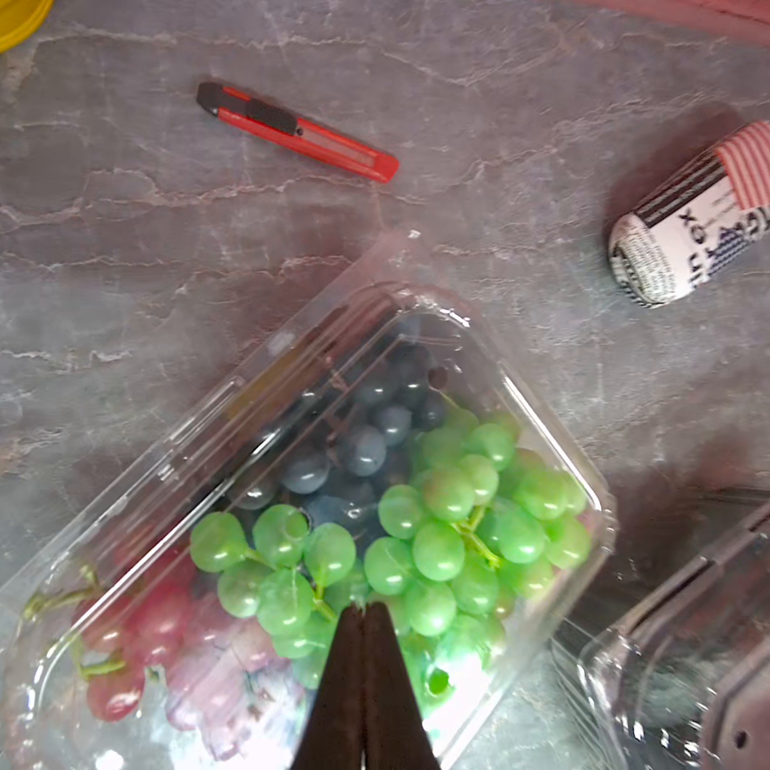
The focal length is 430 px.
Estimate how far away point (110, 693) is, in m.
0.153
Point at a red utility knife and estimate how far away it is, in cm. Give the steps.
Pixel: (267, 121)
Edge pixels: (197, 93), (395, 173)
Size in pixels = √((395 − 197)² + (173 − 93)²) = 214 px
Actual size ≈ 10.2 cm
Depth = focal length × actual size ÷ size in pixels = 430 × 10.2 ÷ 214 = 20.5 cm
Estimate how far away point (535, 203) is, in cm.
26.3
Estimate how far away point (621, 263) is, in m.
0.259
